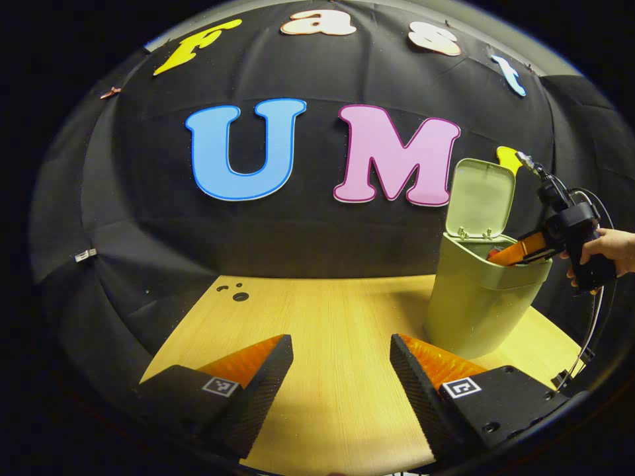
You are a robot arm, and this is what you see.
How far into the scene is the light wooden table seen at (325, 311), counting from the camera?
Answer:
55.4 centimeters
how far between the pale green desktop bin seen at (477, 304) and the light wooden table seen at (325, 311)
Answer:
39.3 centimeters
How far does the surface at (188, 231) sit from the surface at (469, 234)?
Answer:
78.5 centimeters
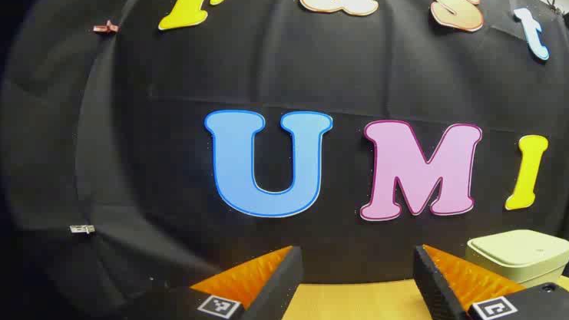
How far into the scene is the garbage bin seen at (520, 255), counting from the camera?
Answer:
26.8 centimeters
how far between the garbage bin seen at (520, 255) and the surface at (361, 96)
Answer:
57.6 centimeters
How far does the surface at (424, 256) sit from the surface at (191, 47)?
Answer:
78.3 centimeters
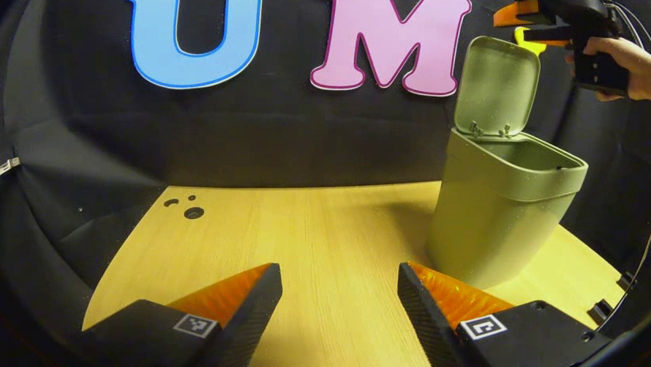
How far into the scene is the bin seen at (502, 211), counting from the camera?
Answer:
27.8 centimeters
how far between the table seen at (303, 242) and the bin seen at (502, 211)
Answer:
37.2 centimeters
How far does the surface at (309, 160) sit from the surface at (480, 13)?
Answer:
60.9 centimeters
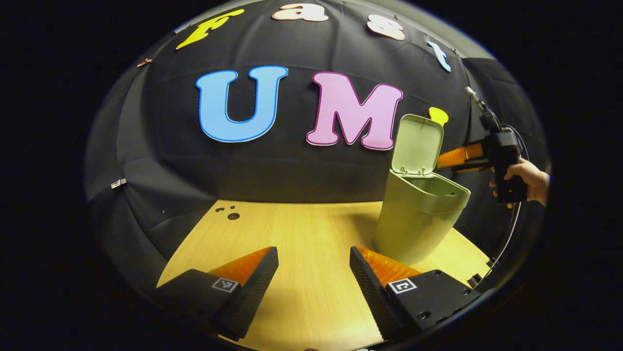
How far into the scene is the desktop seen at (302, 229), counting from the camera?
Answer:
53.0 centimeters
how far between the surface at (259, 185) and the desktop seen at (302, 229)
Answer:
26.6 centimeters
How far does the surface at (251, 126) sit from the surface at (393, 159)?
Answer:
46.0 centimeters
